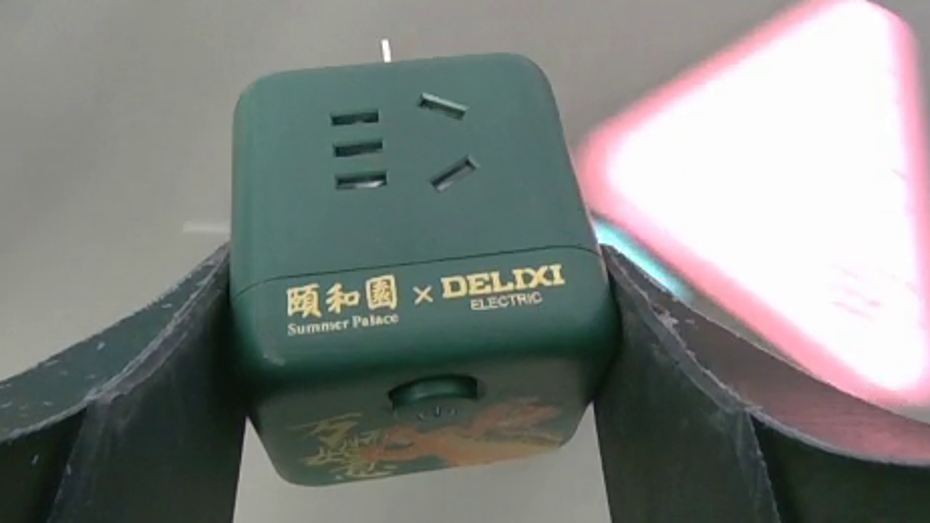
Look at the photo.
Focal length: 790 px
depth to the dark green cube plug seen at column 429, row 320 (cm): 11
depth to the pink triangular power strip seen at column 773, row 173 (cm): 29
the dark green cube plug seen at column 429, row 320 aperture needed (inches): 2
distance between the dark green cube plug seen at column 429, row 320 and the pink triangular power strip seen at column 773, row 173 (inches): 9
